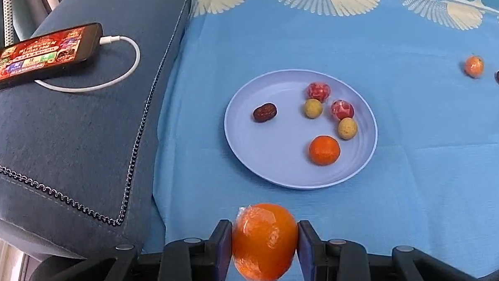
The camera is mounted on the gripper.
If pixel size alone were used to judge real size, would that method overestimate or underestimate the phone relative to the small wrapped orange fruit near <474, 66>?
overestimate
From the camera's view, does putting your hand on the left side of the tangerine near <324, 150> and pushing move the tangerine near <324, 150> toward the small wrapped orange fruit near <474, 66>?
yes
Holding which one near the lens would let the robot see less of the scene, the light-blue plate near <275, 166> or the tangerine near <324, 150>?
the light-blue plate
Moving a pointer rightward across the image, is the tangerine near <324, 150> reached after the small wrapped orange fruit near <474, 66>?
no
